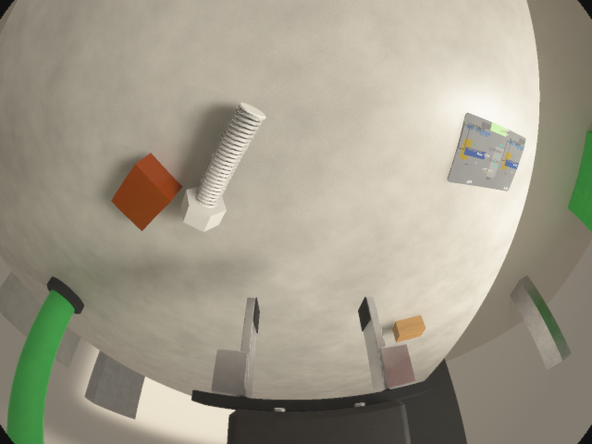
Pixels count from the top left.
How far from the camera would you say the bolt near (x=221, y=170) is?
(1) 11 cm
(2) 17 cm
1
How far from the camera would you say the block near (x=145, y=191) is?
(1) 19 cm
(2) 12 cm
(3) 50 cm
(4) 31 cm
2
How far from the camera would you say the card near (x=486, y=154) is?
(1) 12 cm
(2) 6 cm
1
